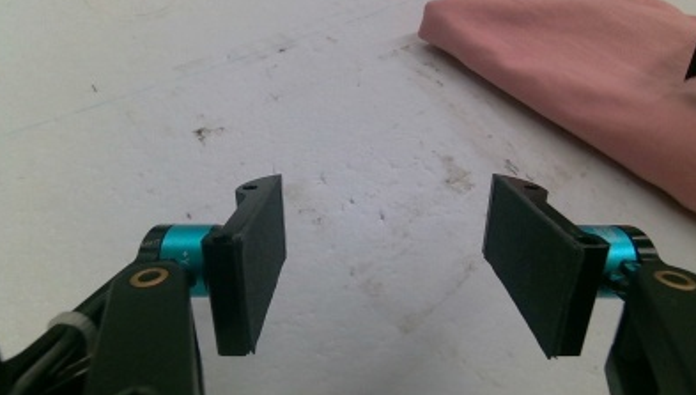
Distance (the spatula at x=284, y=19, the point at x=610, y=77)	No spatula in view.
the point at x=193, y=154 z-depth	163 millimeters.
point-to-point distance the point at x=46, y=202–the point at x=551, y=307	165 millimeters.
